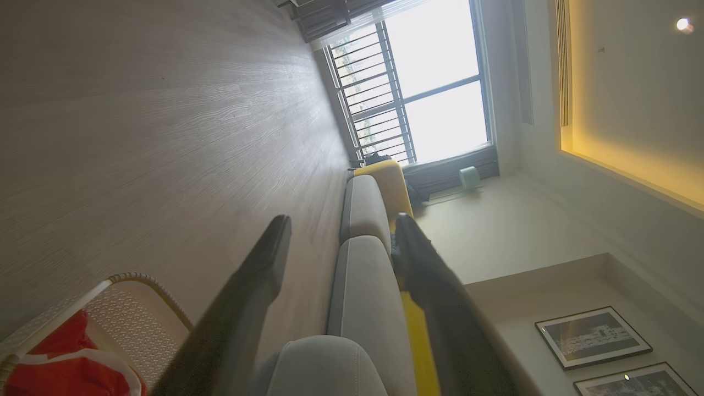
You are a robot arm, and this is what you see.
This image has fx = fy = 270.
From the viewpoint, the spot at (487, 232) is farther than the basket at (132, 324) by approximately 2.41 m.
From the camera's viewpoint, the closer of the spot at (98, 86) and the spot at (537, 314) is the spot at (98, 86).
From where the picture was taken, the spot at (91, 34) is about 0.56 m away.
